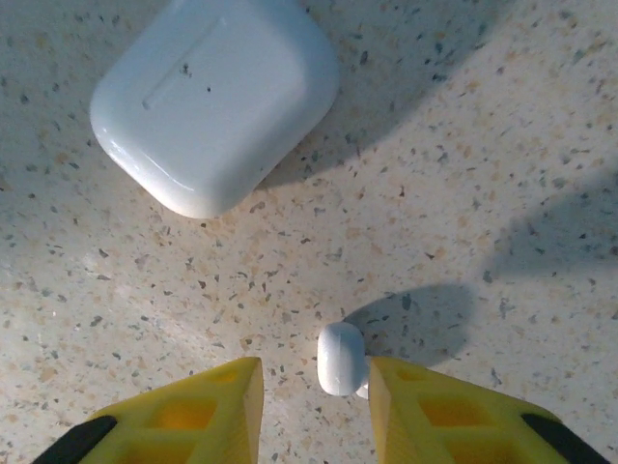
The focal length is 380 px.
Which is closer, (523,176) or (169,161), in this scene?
(169,161)

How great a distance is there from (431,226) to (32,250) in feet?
0.40

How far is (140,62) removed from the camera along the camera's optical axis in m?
0.09

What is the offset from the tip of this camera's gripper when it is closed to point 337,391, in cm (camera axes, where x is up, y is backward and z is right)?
(-1.3, -2.2, 0.7)

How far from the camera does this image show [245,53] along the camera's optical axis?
8.4 cm

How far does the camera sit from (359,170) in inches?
4.38

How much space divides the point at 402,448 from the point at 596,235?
0.10m

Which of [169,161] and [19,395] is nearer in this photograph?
[169,161]

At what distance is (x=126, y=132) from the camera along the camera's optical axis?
8.7cm

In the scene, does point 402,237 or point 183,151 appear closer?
point 183,151

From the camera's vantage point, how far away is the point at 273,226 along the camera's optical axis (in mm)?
113

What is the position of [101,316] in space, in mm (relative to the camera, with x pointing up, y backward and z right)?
(-25, -117, -65)

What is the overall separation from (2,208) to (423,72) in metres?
0.13

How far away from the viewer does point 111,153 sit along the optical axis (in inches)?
3.58

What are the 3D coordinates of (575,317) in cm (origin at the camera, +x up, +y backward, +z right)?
(-2.6, -12.0, 8.5)

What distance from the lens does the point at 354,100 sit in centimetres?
10.8

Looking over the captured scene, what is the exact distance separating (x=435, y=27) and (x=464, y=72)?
15 millimetres

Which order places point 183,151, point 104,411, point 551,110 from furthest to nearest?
1. point 551,110
2. point 183,151
3. point 104,411

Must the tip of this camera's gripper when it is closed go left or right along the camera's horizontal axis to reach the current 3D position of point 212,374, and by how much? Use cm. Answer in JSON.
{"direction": "left", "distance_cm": 2.2}

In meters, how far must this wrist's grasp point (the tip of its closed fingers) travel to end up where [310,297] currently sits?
0.03

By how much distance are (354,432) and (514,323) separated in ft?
0.21

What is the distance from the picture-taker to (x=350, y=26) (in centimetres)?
10.5

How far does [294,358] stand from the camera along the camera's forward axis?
0.396 feet

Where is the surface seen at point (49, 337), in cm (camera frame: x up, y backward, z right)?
(-3.2, -11.8, -8.2)

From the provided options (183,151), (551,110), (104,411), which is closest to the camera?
(104,411)

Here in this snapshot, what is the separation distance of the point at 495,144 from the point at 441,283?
0.04m

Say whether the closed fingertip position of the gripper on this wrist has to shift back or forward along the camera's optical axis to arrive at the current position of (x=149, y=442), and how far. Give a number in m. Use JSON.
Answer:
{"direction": "back", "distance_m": 0.035}
